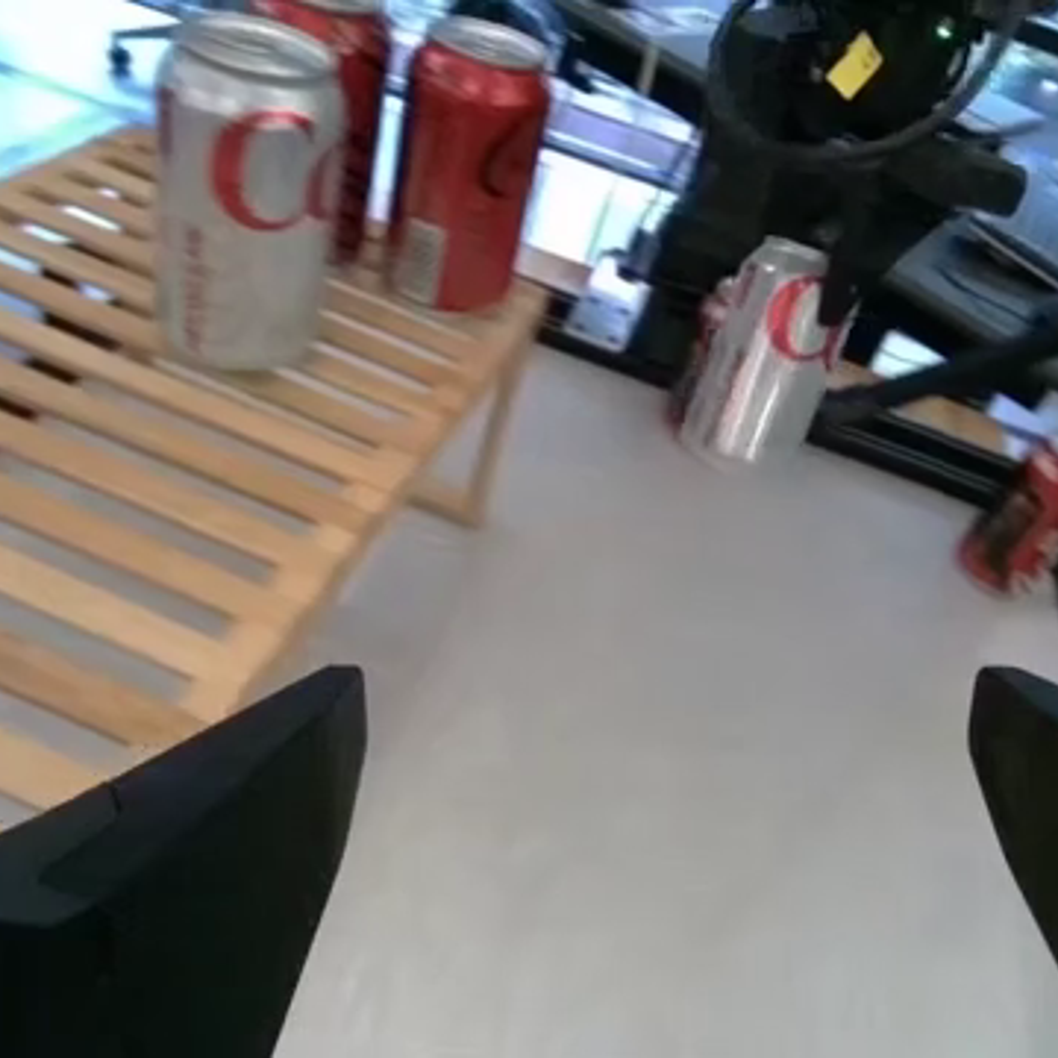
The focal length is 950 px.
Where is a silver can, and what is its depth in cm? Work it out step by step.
Pixel: (251, 104)
Endpoints: (160, 191), (336, 191)
Size in pixels = 336 - 160 = 176 px
Physical size ≈ 6.2 cm
Depth = focal length · physical size / size in pixels = 950 · 6.2 / 176 = 33.5 cm
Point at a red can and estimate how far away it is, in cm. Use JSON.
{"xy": [362, 63], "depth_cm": 39.6}
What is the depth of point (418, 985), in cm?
40.3
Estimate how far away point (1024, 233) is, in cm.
110.0
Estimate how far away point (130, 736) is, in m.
0.262
